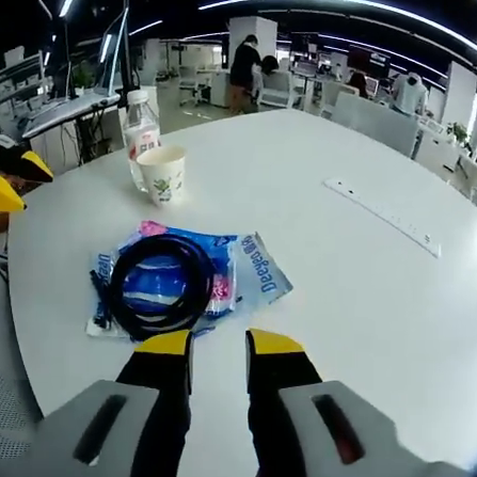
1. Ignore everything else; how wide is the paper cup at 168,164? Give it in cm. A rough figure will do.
6 centimetres.
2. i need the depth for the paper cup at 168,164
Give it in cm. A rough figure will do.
29 centimetres.
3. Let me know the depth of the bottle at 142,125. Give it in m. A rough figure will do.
0.30 metres.
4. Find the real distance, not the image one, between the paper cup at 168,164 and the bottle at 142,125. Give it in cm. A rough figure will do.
9 centimetres.
